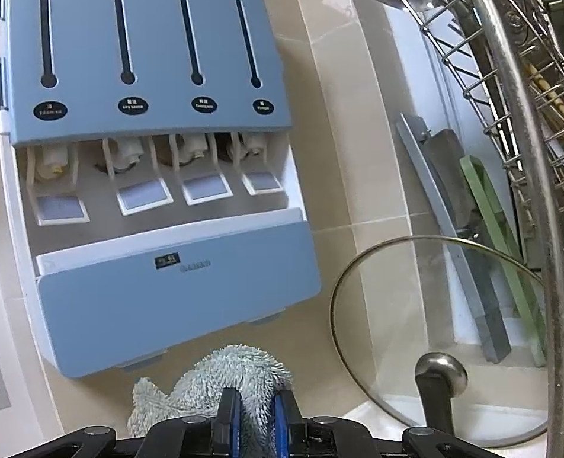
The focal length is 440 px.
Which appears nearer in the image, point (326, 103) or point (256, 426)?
point (256, 426)

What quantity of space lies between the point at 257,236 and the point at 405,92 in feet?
1.23

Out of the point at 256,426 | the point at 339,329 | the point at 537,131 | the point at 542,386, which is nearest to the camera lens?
the point at 256,426

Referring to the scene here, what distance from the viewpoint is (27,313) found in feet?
1.10

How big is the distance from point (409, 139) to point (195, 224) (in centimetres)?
34.8

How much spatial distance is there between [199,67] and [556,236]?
36.3 centimetres

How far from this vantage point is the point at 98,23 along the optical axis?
1.204 feet

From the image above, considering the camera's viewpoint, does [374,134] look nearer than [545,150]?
No

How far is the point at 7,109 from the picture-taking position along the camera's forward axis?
30.8cm

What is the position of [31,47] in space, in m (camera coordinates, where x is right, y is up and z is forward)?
(-0.212, 0.168, 0.322)

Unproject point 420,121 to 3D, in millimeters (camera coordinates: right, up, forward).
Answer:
(208, 166, 637)

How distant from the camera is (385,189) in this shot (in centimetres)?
62.8

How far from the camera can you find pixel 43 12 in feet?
1.09

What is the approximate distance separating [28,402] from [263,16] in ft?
2.00

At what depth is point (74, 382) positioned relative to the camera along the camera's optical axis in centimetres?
37.6

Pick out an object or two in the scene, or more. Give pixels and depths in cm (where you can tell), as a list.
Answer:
- blue wall dispenser (151,169): 42.1 cm
- glass lid (435,346)
- grey fluffy cloth (222,382): 12.3 cm
- wire dish rack (554,121)

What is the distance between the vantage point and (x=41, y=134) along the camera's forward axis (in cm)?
32.1

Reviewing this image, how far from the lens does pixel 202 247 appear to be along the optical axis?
1.347 ft
